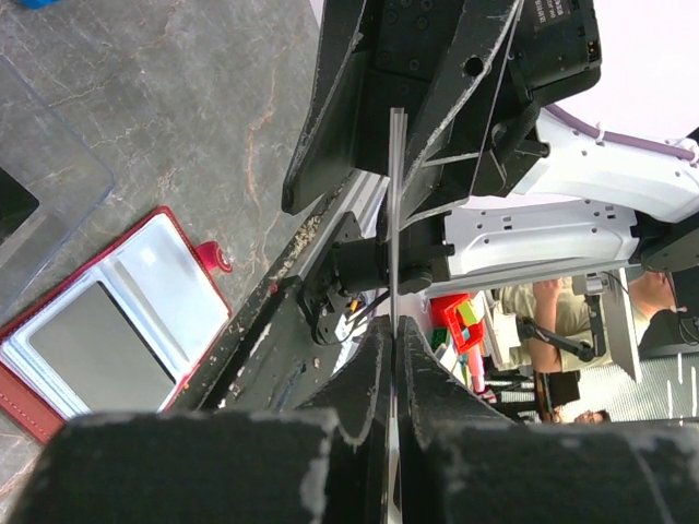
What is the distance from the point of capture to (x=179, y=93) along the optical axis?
0.40m

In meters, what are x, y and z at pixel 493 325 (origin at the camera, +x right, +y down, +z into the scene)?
(0.437, 0.194, 1.398)

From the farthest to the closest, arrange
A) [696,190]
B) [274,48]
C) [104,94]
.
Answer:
1. [274,48]
2. [696,190]
3. [104,94]

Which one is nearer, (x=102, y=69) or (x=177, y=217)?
(x=102, y=69)

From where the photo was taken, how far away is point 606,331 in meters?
1.15

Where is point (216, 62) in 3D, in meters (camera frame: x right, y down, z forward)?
(-0.120, -0.183, 0.449)

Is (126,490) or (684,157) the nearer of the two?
(126,490)

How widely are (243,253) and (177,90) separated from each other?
143 mm

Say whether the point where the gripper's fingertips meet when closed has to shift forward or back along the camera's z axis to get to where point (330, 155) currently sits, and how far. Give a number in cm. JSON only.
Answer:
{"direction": "forward", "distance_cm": 5.8}

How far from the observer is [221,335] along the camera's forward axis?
390mm

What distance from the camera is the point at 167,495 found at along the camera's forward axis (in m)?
0.03

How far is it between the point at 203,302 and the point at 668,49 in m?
0.68

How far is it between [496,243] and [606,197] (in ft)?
0.39

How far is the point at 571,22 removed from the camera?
0.821 ft

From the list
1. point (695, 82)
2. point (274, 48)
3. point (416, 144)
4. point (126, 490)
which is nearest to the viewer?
point (126, 490)

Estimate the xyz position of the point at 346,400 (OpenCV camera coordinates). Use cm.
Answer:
(0.0, 2.4, 8.2)

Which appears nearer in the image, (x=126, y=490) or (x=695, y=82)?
(x=126, y=490)

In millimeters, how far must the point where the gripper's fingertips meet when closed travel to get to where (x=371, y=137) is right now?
122

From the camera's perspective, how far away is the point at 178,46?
0.41 m

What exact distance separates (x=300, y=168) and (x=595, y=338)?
146.3 centimetres

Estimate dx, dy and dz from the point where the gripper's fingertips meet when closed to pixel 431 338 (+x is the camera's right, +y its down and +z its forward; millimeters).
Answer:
(145, 129, 750)

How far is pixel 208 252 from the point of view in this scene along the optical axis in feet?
1.23

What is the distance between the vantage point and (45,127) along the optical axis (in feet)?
0.95

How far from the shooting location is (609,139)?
35.8 cm

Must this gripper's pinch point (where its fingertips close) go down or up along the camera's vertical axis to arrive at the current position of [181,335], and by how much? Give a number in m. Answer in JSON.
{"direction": "down", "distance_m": 0.032}

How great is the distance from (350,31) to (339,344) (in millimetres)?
404

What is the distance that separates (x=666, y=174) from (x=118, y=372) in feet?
1.40
